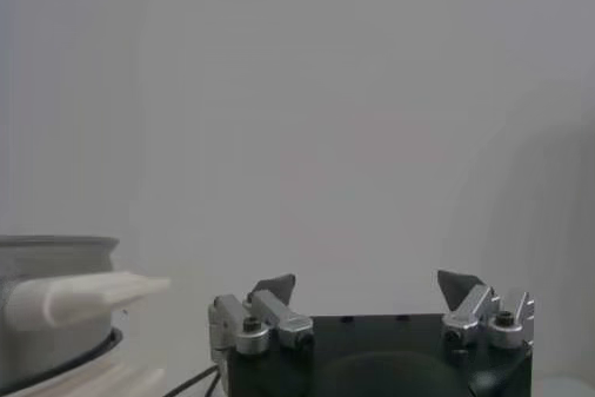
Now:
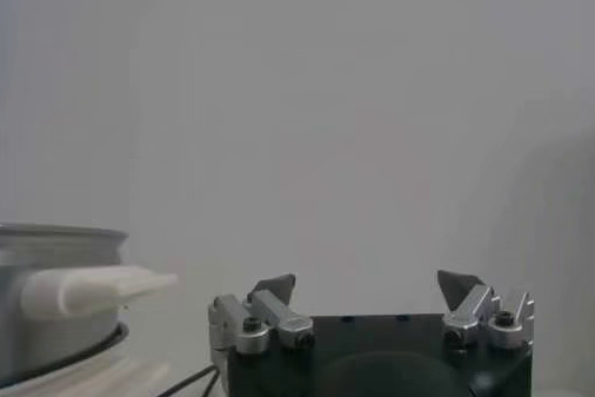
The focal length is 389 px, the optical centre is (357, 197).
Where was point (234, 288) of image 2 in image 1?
[233, 289]
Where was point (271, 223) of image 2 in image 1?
[266, 222]
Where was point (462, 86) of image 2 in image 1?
[454, 78]
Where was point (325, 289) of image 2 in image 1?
[323, 286]
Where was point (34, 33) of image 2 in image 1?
[20, 39]
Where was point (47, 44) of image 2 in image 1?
[34, 50]
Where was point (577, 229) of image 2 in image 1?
[574, 217]
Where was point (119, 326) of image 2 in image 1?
[113, 332]
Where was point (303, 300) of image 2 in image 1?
[302, 298]
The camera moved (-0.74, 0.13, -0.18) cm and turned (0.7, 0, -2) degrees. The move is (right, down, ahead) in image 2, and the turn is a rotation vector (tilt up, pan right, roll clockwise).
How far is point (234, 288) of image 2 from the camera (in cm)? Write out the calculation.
Same point in image 1: (233, 289)
Lens distortion: small
Without the rotation = (233, 289) rotated by (-0.7, 0, 2) degrees = (229, 290)
Shift in x = 229 - 234 = -5 px, too small to triangulate
Depth by eye ≈ 54.2 cm
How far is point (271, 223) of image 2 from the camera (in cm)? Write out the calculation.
Same point in image 1: (266, 222)
Lens distortion: small
Without the rotation = (266, 222) rotated by (-0.7, 0, 2) degrees = (265, 224)
Shift in x = 265 - 271 = -6 px, too small to triangulate
Depth by eye ≈ 55.7 cm
